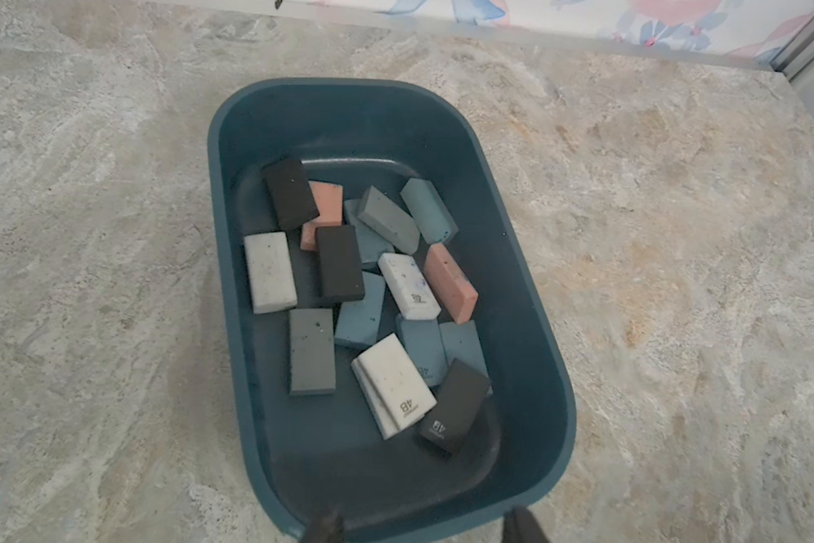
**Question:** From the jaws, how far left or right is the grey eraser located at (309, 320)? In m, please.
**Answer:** 0.067 m left

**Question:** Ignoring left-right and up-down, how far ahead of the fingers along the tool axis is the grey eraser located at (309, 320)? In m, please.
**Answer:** 0.193 m

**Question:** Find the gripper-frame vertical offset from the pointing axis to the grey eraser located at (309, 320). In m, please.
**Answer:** 0.103 m down

